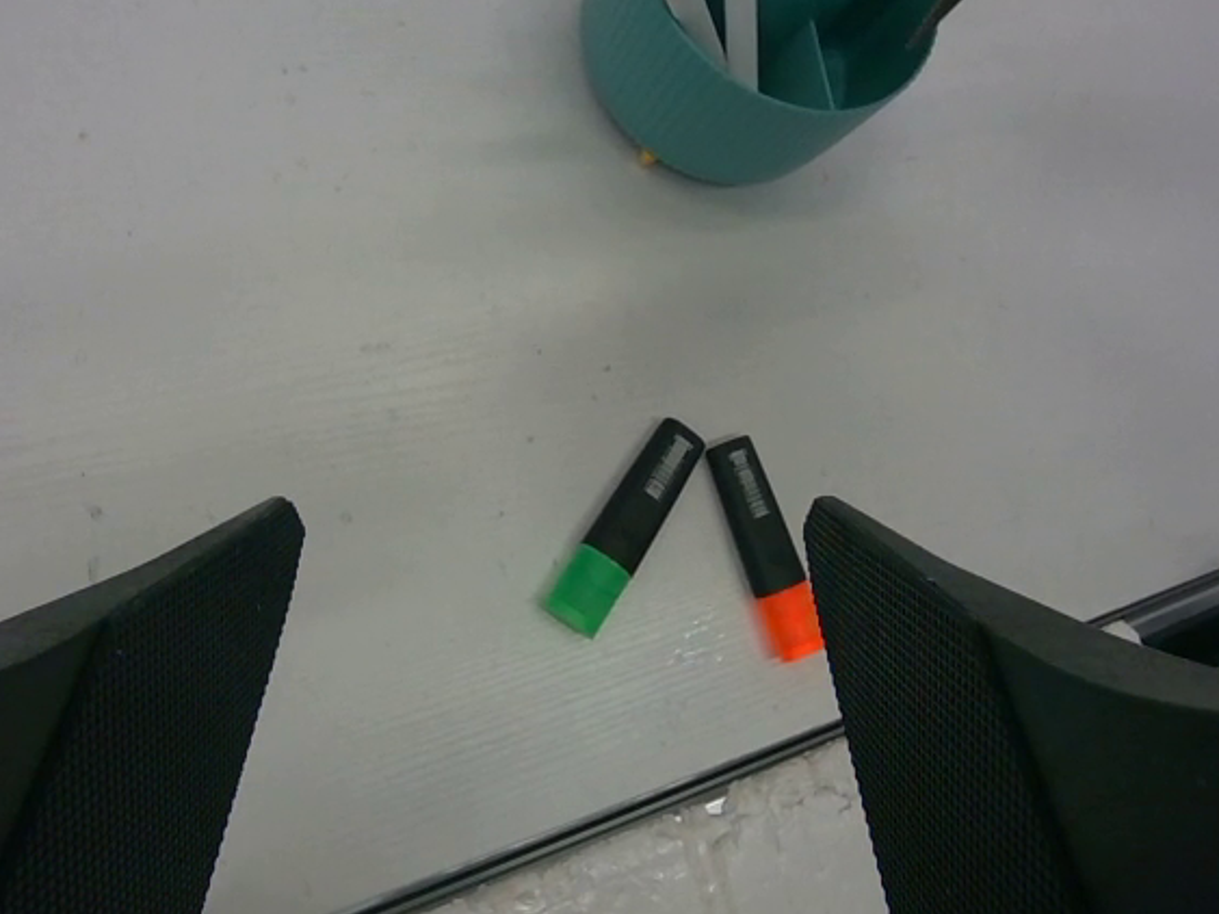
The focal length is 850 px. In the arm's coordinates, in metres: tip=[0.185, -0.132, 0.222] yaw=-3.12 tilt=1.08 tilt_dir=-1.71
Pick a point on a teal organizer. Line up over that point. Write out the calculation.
Teal organizer: at (808, 11)
Spot straight below the gripper: (410, 581)
Error right in the picture ~ 0.138 m
Error up in the picture ~ 0.225 m
Picture right, in the arm's axes = (cos(yaw), sin(yaw)) = (cos(-3.12), sin(-3.12)) = (-1.000, -0.022)
Picture up, in the arm's axes = (-sin(yaw), cos(yaw)) = (0.022, -1.000)
Move = error right * picture right + error up * picture up = 0.138 * (-1.000, -0.022) + 0.225 * (0.022, -1.000) = (-0.133, -0.228) m
New position = tip + move = (0.185, -0.132) + (-0.133, -0.228) = (0.052, -0.360) m
Length of the move = sqrt((-0.133)**2 + (-0.228)**2) = 0.264 m
Lined up before moving (within 0.02 m)? 0.264 >= 0.02, so no
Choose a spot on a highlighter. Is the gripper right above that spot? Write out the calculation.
Highlighter: at (615, 542)
Spot straight below the gripper: (410, 581)
Error right in the picture ~ 0.084 m
Error up in the picture ~ 0.017 m
Picture right, in the arm's axes = (cos(yaw), sin(yaw)) = (cos(-3.12), sin(-3.12)) = (-1.000, -0.022)
Picture up, in the arm's axes = (-sin(yaw), cos(yaw)) = (0.022, -1.000)
Move = error right * picture right + error up * picture up = 0.084 * (-1.000, -0.022) + 0.017 * (0.022, -1.000) = (-0.084, -0.019) m
New position = tip + move = (0.185, -0.132) + (-0.084, -0.019) = (0.101, -0.151) m
Length of the move = sqrt((-0.084)**2 + (-0.019)**2) = 0.086 m
Lined up (within 0.02 m)? 0.086 >= 0.02, so no
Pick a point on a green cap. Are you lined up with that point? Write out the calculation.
Green cap: at (592, 581)
Spot straight below the gripper: (410, 581)
Error right in the picture ~ 0.074 m
Error up in the picture ~ 0.000 m
Picture right, in the arm's axes = (cos(yaw), sin(yaw)) = (cos(-3.12), sin(-3.12)) = (-1.000, -0.022)
Picture up, in the arm's axes = (-sin(yaw), cos(yaw)) = (0.022, -1.000)
Move = error right * picture right + error up * picture up = 0.074 * (-1.000, -0.022) + 0.000 * (0.022, -1.000) = (-0.074, -0.002) m
New position = tip + move = (0.185, -0.132) + (-0.074, -0.002) = (0.111, -0.134) m
Length of the move = sqrt((-0.074)**2 + (-0.002)**2) = 0.074 m
Lined up (within 0.02 m)? 0.074 >= 0.02, so no
